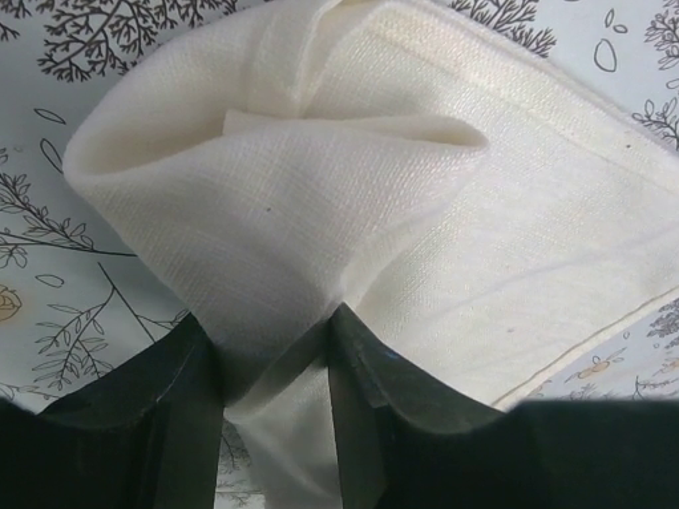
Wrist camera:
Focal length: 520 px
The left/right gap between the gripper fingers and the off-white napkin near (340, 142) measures 1.4 centimetres to the right.
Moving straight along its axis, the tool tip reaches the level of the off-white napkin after 0.9 centimetres.
